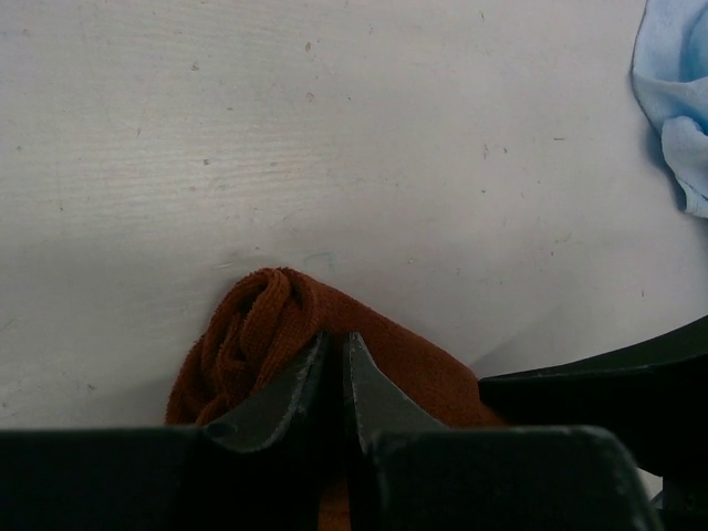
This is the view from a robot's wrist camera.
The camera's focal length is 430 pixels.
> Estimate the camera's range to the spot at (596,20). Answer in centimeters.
approximately 26.3 cm
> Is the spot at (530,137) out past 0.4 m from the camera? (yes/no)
no
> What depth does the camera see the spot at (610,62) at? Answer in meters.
approximately 0.273 m
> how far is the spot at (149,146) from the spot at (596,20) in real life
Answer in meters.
approximately 0.273 m
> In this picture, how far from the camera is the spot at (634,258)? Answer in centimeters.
approximately 29.9 cm
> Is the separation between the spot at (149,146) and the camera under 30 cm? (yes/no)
yes
